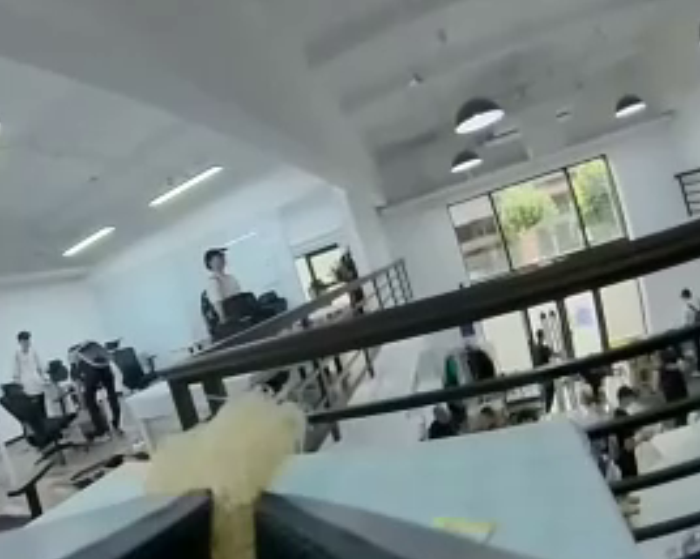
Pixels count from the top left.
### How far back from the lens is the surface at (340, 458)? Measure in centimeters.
79.7 cm

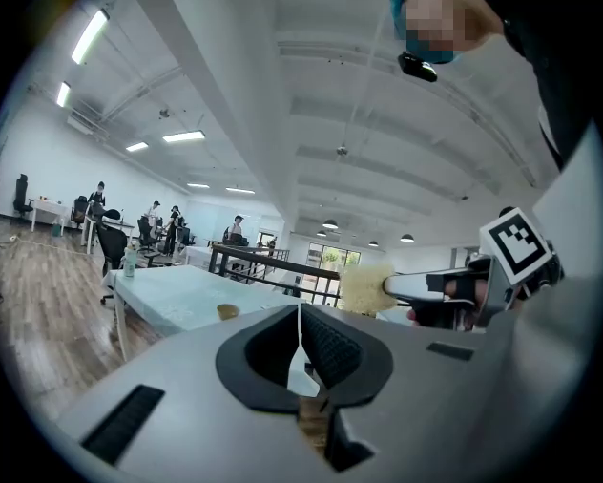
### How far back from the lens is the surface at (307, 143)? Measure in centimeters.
304.0 cm

